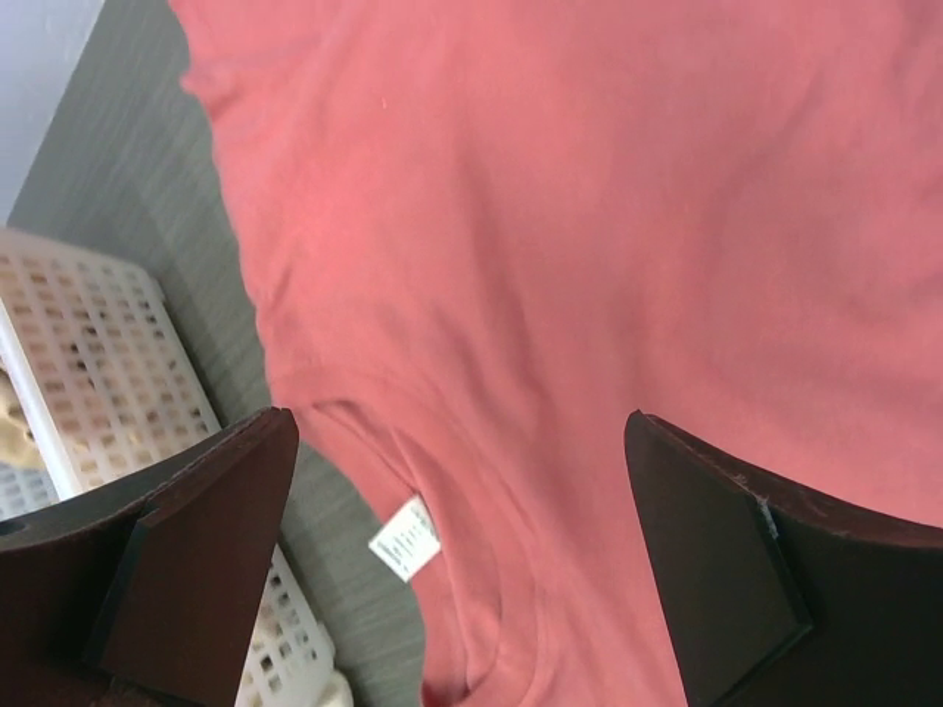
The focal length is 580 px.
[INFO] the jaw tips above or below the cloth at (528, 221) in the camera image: below
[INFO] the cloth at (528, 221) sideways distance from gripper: 2.6 cm right
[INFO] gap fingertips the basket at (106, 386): 22.5 cm
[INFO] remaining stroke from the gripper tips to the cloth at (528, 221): 10.5 cm
